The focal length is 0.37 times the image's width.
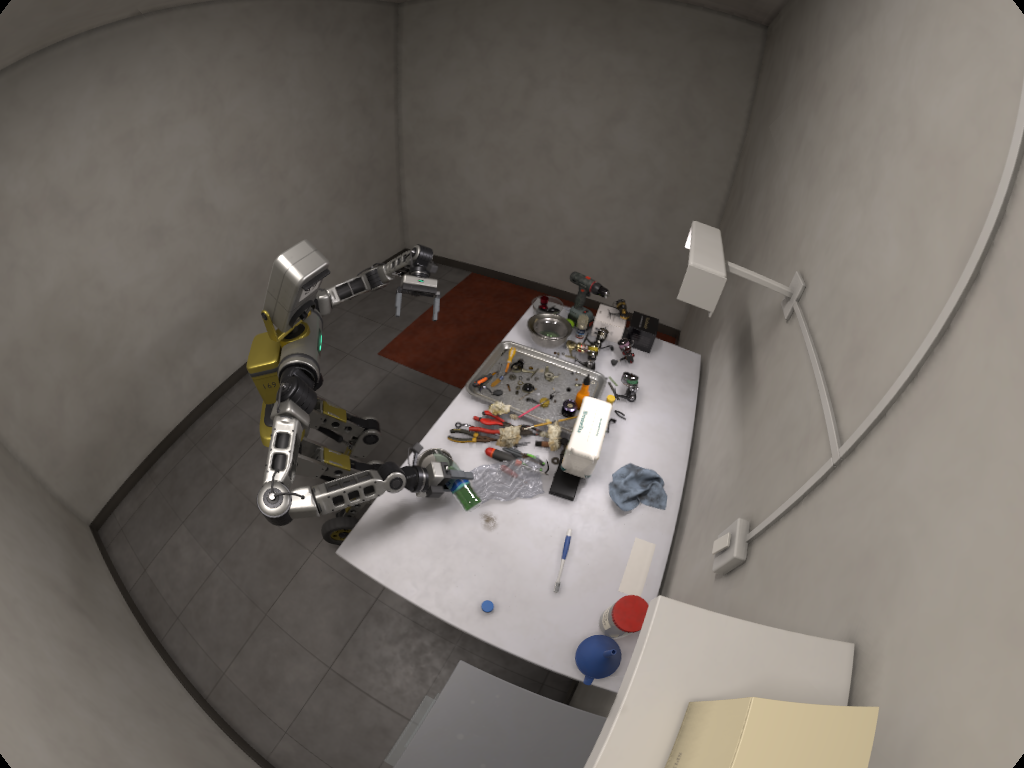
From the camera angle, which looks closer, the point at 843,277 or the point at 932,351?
the point at 932,351

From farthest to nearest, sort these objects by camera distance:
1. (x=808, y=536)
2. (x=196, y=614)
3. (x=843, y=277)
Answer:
1. (x=196, y=614)
2. (x=843, y=277)
3. (x=808, y=536)

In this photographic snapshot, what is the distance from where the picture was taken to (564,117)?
2187 millimetres

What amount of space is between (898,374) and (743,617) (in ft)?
1.384

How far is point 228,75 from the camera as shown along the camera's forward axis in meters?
1.213

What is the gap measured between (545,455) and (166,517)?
2192mm

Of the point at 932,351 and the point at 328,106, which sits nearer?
the point at 932,351

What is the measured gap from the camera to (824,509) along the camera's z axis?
371mm

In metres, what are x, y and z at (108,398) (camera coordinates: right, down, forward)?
(-2.298, 0.083, 1.288)

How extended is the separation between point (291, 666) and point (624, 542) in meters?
1.483

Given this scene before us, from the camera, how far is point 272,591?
4.413ft

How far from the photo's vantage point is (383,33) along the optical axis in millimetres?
1970

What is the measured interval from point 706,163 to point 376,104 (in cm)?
253.2

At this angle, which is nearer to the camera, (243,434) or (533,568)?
(533,568)

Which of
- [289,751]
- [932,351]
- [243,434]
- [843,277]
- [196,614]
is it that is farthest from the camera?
[243,434]

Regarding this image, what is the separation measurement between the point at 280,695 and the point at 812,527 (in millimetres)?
1892

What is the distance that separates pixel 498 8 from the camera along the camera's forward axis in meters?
1.748

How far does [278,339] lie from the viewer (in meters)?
0.926

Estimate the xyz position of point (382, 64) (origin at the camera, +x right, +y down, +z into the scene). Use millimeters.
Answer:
(-1035, -2555, 2163)

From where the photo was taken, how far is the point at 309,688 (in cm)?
106.7

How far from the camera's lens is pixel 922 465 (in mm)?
212

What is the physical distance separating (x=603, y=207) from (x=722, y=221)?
0.868 meters

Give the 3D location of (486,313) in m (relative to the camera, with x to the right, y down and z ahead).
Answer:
(-0.200, -0.553, 2.947)
